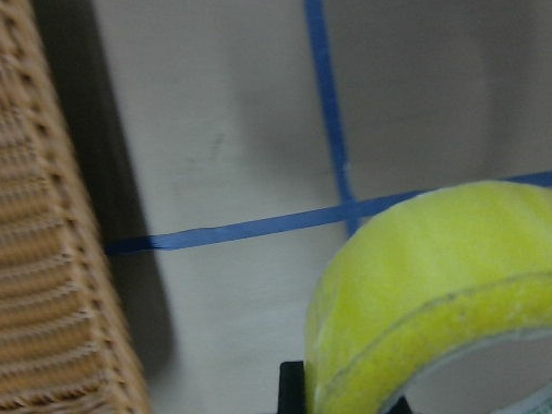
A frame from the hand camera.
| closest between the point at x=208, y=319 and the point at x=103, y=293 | the point at x=103, y=293 |
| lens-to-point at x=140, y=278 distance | 32.8 cm |
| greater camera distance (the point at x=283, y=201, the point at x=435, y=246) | the point at x=283, y=201 |
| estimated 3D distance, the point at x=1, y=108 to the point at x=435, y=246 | 25.0 cm |
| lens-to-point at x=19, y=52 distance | 26.0 cm |
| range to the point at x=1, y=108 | 28.2 cm |
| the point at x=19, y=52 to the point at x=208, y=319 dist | 18.7 cm |
